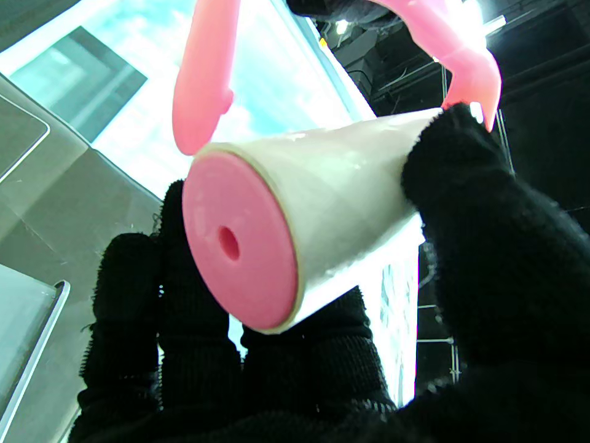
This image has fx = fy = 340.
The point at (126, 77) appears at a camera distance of 57 cm.
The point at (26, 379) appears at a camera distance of 21 cm.
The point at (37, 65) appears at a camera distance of 48 cm.
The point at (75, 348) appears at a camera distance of 40 cm.
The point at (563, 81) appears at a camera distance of 269 cm.
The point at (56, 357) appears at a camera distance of 39 cm.
